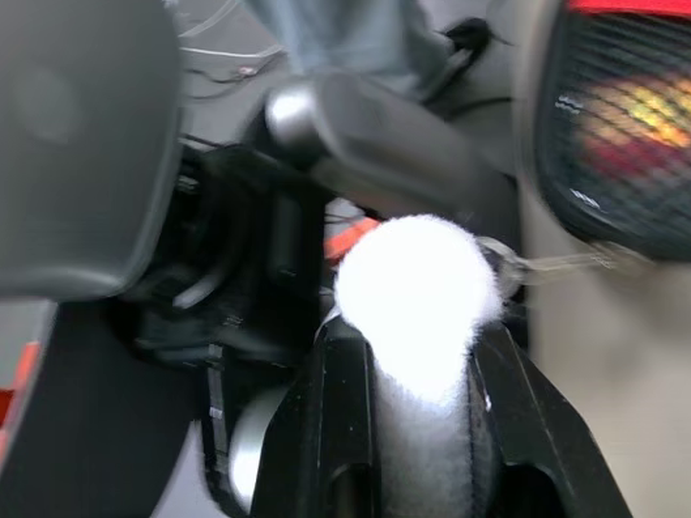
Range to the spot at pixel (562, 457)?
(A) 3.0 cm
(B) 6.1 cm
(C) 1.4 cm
B
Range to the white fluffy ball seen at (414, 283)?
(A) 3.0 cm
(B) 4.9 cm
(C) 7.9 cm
C
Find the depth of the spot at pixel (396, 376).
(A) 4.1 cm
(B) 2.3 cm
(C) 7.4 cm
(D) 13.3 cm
C
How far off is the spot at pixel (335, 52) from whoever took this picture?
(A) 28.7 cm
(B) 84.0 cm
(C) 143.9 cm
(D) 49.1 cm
B
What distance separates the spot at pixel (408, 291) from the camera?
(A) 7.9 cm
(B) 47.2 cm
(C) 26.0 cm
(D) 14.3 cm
A
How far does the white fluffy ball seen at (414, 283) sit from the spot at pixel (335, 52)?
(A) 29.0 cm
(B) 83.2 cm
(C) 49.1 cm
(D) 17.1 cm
B
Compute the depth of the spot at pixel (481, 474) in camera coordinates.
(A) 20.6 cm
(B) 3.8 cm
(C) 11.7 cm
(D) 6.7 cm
D
